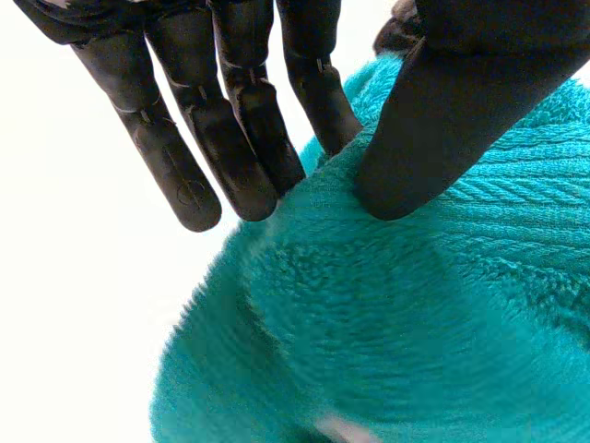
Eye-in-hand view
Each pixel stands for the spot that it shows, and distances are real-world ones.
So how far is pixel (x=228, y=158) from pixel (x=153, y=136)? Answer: about 2.6 cm
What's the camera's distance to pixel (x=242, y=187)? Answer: about 12.7 cm
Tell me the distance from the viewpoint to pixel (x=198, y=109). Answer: about 12.6 cm
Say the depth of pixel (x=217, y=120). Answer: about 12.7 cm
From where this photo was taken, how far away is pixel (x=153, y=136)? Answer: about 12.1 cm
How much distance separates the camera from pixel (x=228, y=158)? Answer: about 12.7 cm
